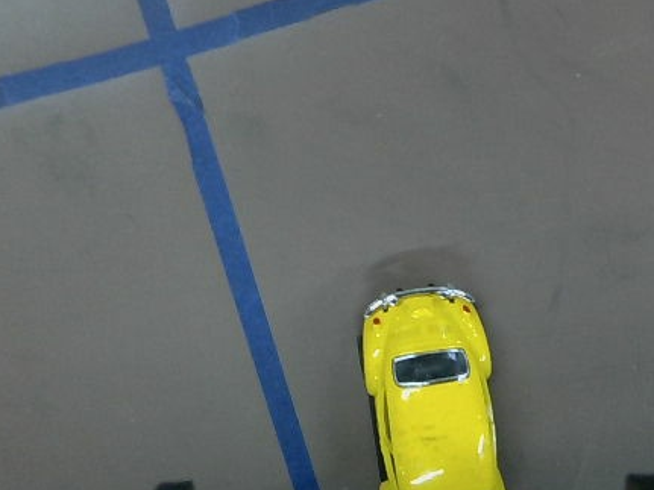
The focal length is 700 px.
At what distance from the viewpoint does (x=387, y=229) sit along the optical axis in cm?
26.6

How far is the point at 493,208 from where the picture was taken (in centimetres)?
26.3

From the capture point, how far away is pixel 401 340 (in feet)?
0.821

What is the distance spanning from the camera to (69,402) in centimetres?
28.2

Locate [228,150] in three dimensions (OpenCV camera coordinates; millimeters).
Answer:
(-36, -35, 261)

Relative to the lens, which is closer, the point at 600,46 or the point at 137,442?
the point at 600,46

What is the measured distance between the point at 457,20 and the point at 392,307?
0.107 meters

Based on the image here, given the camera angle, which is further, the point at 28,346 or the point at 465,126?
the point at 28,346

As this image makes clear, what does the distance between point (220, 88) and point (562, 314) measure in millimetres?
156

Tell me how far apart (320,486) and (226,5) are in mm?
190

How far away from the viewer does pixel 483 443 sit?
0.245 meters

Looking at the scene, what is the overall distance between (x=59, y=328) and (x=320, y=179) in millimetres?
116

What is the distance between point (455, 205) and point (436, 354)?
0.187 ft

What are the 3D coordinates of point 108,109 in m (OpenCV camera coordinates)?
(-0.080, -0.049, 0.260)

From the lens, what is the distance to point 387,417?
250 millimetres

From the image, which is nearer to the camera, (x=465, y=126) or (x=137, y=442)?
(x=465, y=126)

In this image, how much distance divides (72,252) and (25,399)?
0.207ft

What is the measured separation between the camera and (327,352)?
27.6 centimetres

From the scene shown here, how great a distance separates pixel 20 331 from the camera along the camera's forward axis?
0.277 m

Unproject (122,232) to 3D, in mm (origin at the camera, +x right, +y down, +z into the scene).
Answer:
(-77, -5, 268)

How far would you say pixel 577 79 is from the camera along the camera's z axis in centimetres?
25.2
